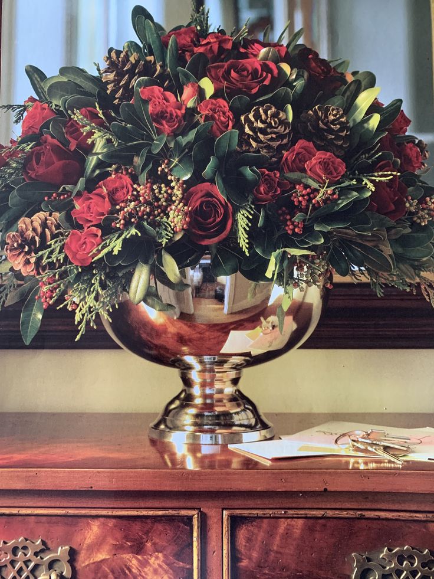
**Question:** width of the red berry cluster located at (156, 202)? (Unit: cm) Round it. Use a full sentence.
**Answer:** The width of the red berry cluster located at (156, 202) is 7 cm.

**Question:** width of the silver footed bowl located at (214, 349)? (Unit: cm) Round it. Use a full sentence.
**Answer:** The width of the silver footed bowl located at (214, 349) is 20 cm.

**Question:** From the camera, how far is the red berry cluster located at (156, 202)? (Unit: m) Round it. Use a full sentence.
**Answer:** Looking through the camera, the red berry cluster located at (156, 202) is about 0.81 m away.

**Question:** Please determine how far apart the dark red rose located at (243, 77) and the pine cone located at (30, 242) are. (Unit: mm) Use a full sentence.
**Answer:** Measured in 3D, the distance from the dark red rose located at (243, 77) to the pine cone located at (30, 242) is 265 mm.

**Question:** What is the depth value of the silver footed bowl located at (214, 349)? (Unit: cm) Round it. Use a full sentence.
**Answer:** From the viewpoint of this photo, the silver footed bowl located at (214, 349) is 86 cm away.

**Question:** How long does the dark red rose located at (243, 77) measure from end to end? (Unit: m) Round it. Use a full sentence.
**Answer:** The longest measurement of the dark red rose located at (243, 77) is around 0.07 m.

